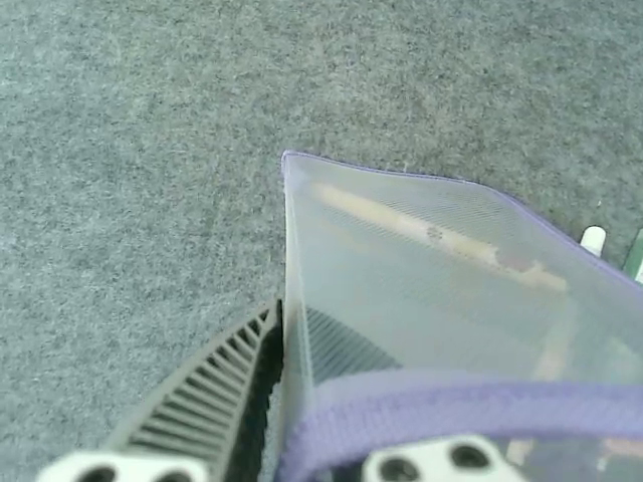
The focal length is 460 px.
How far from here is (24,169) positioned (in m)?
0.227

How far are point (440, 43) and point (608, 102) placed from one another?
0.101 m

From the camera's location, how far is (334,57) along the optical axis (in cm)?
24.5

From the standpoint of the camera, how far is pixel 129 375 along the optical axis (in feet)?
0.732

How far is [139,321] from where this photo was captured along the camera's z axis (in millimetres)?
226

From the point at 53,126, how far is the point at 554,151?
26.3 centimetres

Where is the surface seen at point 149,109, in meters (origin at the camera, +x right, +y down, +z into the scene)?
(-0.084, -0.065, 0.235)

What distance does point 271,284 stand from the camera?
0.768 feet

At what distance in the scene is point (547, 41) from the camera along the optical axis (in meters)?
0.256

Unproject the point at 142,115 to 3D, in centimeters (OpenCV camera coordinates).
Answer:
(-8.8, -6.2, 23.5)

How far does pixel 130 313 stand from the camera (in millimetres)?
226

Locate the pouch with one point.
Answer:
(433, 291)

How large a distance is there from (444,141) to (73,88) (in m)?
0.194

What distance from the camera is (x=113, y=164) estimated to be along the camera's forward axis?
23.2 centimetres

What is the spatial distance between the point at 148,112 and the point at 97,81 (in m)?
0.030
